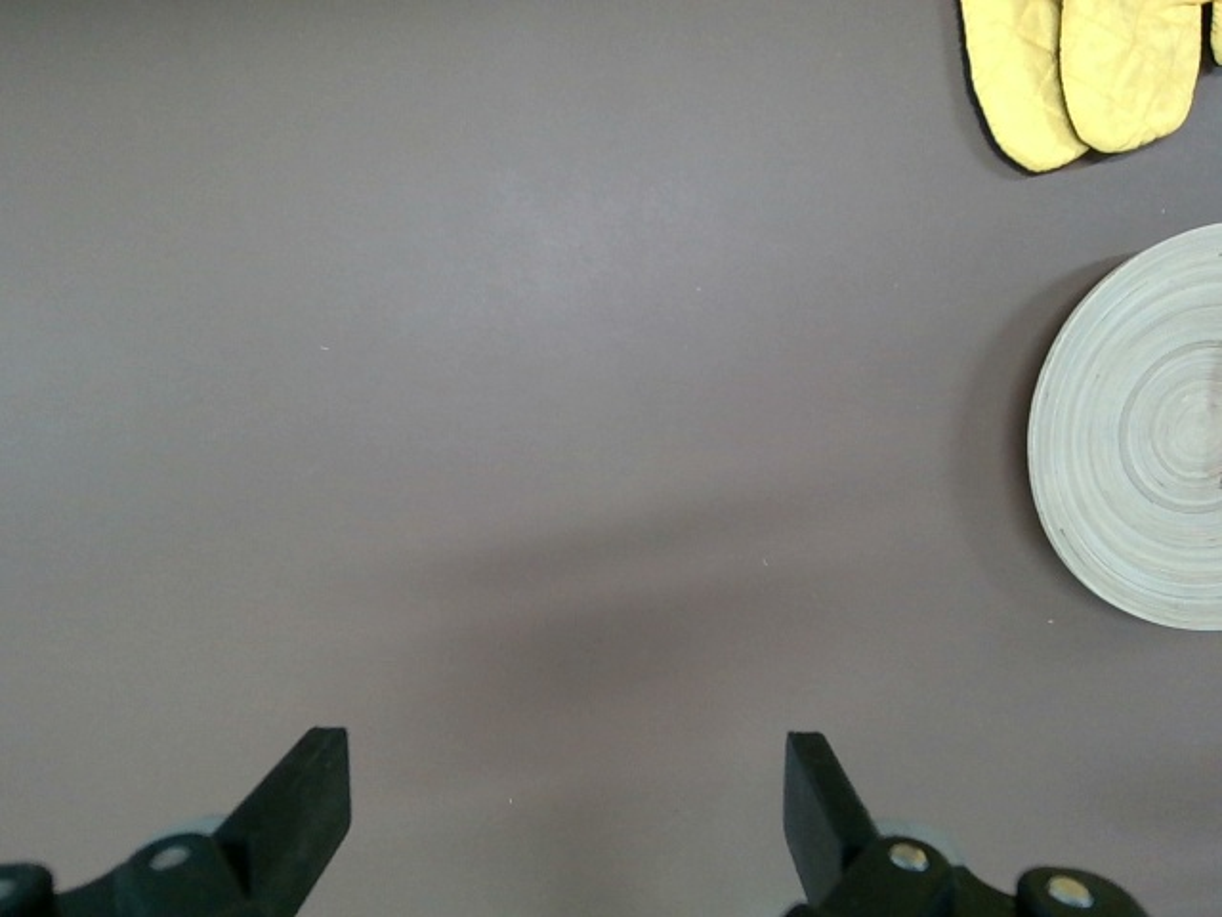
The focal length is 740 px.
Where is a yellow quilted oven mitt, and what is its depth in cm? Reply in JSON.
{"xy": [1012, 37], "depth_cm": 51.3}
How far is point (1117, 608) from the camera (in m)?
0.582
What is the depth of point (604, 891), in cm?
60.8
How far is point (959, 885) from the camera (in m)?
0.100
